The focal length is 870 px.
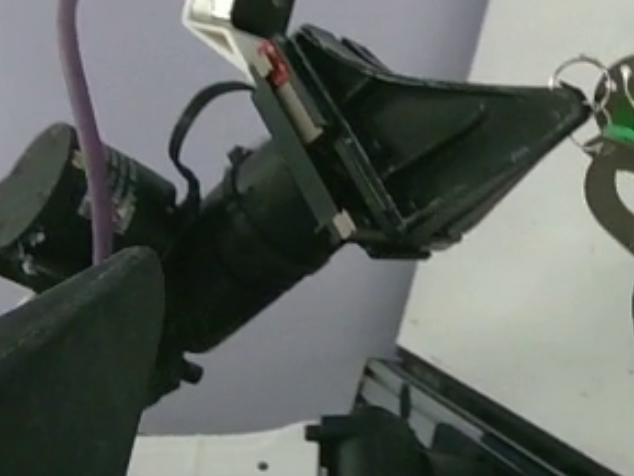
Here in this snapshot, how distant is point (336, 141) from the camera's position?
1.109ft

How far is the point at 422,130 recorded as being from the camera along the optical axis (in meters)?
0.333

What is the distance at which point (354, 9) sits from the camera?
89.0cm

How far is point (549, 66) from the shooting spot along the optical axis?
0.743 m

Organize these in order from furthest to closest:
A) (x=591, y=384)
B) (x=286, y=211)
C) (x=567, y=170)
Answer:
(x=567, y=170) → (x=591, y=384) → (x=286, y=211)

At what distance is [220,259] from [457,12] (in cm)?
63.8

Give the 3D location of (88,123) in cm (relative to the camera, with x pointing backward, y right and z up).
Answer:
(-34.9, -8.9, 4.5)

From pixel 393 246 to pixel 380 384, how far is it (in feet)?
1.937

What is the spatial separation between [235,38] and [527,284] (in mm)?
412

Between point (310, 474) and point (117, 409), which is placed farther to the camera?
point (310, 474)

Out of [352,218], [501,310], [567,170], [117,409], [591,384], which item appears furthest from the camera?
[501,310]

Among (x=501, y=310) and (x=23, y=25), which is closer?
(x=501, y=310)

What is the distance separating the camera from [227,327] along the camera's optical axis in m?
0.394

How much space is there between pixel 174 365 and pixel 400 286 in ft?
1.852

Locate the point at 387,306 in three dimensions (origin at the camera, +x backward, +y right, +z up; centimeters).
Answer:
(-94.8, 7.8, -7.3)

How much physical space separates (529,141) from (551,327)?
37.0cm

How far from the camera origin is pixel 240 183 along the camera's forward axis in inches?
14.45

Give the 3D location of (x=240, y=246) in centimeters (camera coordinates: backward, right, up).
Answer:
(-36.9, -3.1, -0.3)

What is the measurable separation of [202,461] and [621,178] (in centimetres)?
35.3

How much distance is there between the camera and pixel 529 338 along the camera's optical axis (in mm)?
675

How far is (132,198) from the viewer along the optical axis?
0.354 meters

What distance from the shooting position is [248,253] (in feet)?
1.210

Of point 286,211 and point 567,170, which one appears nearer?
point 286,211
